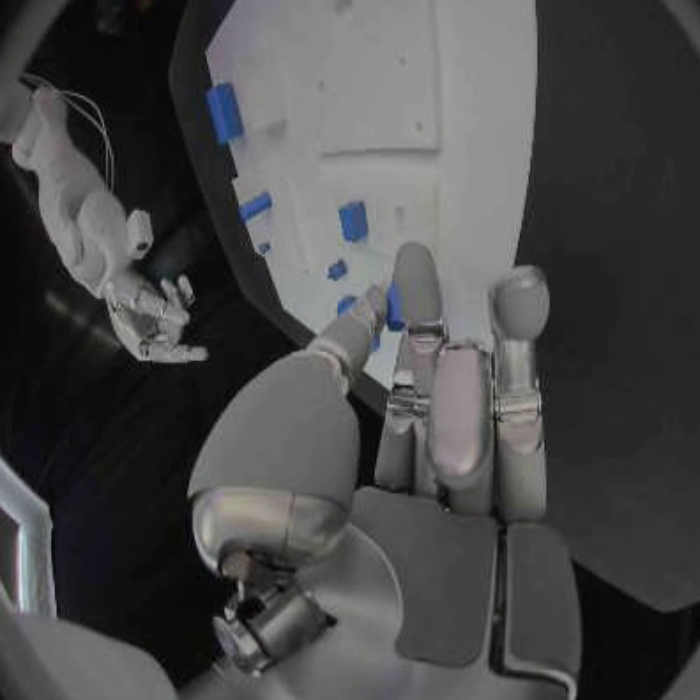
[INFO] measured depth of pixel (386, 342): 25 centimeters
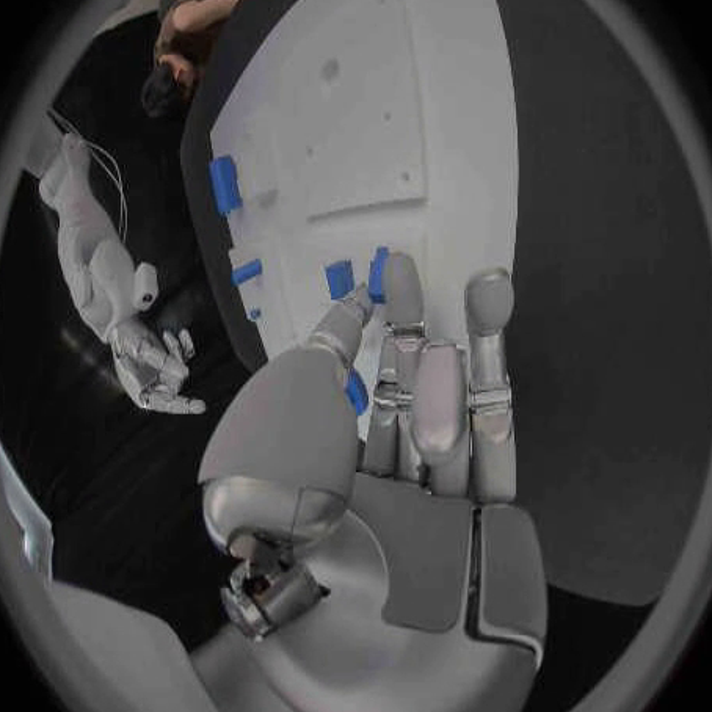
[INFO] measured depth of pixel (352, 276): 16 centimeters
